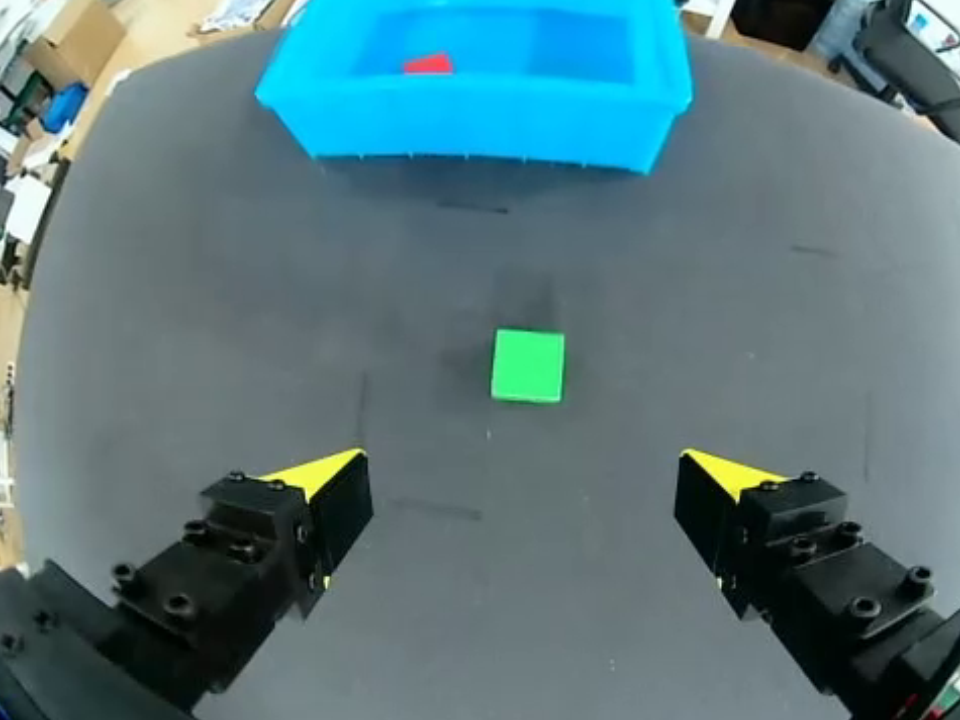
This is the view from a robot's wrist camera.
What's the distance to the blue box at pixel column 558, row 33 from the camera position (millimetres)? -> Around 262 millimetres.
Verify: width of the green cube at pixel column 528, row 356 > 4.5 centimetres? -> No.
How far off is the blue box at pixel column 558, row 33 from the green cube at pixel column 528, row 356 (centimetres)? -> Around 23.4 centimetres.
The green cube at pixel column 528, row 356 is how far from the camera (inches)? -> Around 7.0 inches.
